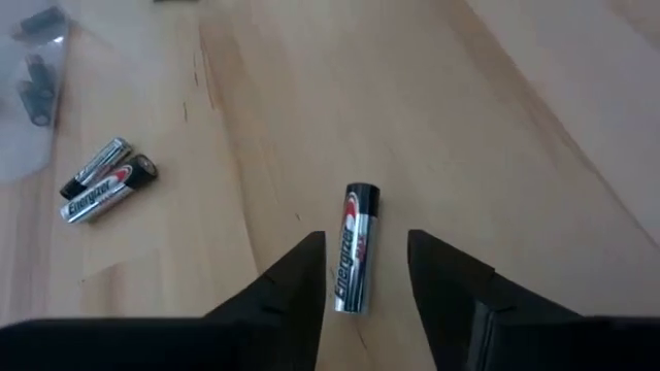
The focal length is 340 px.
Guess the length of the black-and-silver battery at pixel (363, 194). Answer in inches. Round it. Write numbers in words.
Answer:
Two inches.
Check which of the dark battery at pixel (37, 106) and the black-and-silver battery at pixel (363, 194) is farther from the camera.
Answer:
The dark battery.
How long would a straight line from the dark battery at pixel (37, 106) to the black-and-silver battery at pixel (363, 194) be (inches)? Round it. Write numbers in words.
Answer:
Nine inches.
